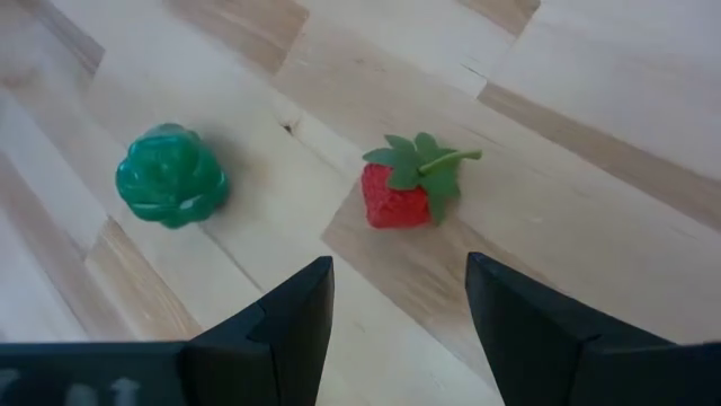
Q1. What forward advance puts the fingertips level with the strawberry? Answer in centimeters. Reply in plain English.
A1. For the fingertips to be even with the strawberry, the arm must advance 3 centimeters.

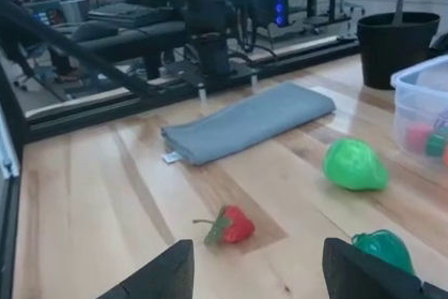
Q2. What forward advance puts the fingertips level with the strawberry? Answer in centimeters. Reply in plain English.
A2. For the fingertips to be even with the strawberry, the arm must advance 17 centimeters.

